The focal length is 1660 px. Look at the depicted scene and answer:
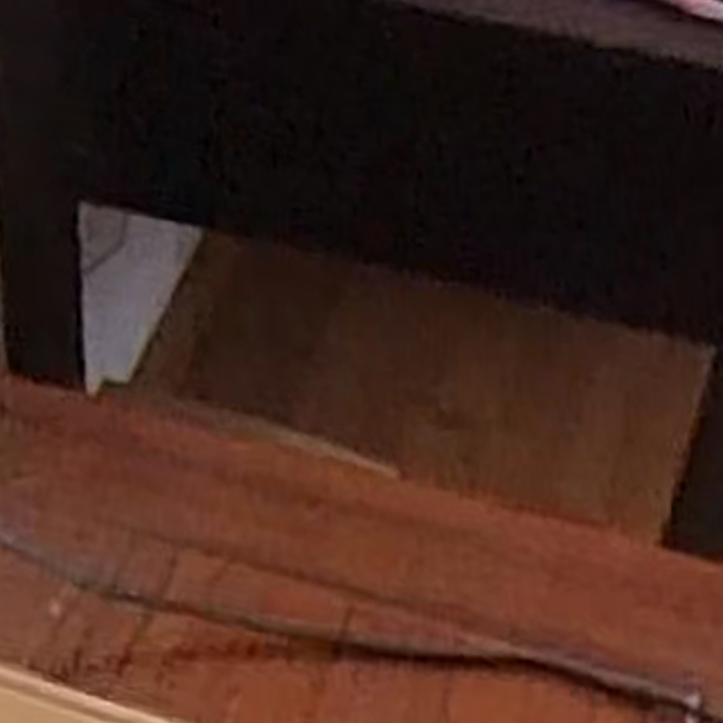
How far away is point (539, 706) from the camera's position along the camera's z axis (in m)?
0.732

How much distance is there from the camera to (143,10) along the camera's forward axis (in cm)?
90.6

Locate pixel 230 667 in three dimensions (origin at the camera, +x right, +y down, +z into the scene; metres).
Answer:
(-0.057, 0.131, 0.734)

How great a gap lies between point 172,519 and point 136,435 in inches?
2.15

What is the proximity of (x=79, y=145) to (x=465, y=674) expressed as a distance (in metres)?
0.436

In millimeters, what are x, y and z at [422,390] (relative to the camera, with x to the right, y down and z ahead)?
(57, 27, 1591)

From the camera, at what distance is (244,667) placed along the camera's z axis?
73.4cm

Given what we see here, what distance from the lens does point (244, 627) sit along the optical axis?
734 millimetres

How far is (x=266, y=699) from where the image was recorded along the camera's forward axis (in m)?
0.733

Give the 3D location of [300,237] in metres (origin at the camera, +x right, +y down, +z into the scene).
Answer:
(-0.038, -0.077, 1.031)

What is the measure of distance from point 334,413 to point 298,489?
817 mm

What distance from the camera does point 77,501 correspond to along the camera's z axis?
0.762m

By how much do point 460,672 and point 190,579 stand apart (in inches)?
4.88

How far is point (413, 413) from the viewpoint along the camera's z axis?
1.609 m

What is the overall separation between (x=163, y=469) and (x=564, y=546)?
190 mm

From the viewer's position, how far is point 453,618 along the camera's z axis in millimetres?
747

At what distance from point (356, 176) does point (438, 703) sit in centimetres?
35.9

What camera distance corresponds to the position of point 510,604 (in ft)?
2.483
